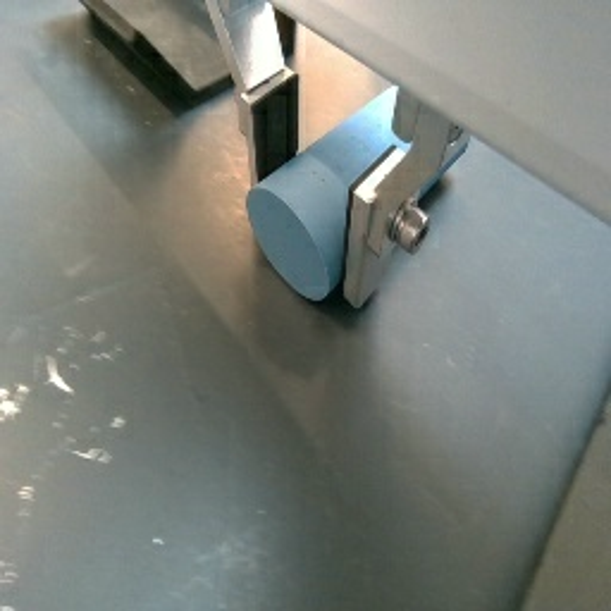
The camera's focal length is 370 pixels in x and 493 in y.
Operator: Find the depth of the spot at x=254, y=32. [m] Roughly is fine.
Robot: 0.13 m.
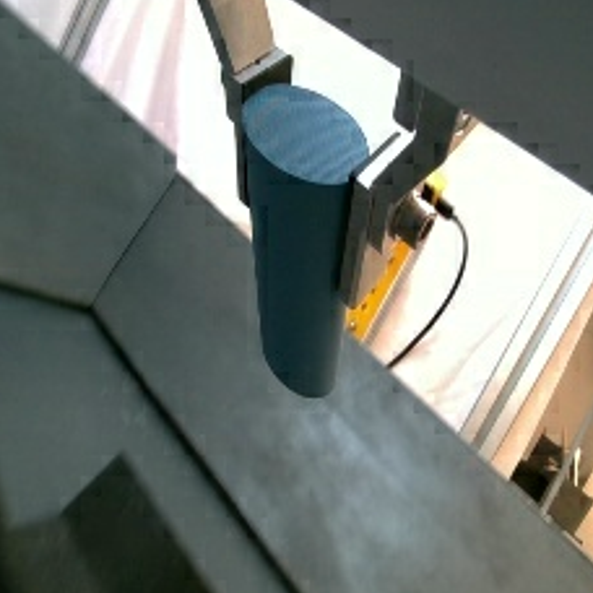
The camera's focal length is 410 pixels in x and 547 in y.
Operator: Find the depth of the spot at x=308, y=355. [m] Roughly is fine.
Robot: 0.16 m.
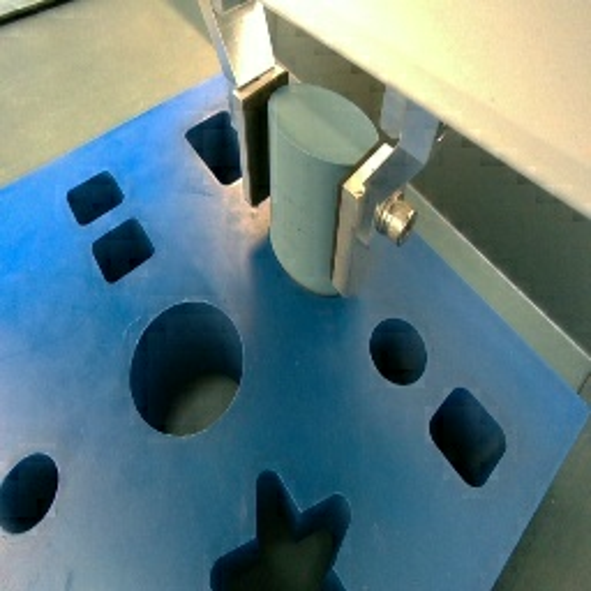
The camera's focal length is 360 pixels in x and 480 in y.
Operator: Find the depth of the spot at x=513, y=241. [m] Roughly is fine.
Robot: 0.22 m.
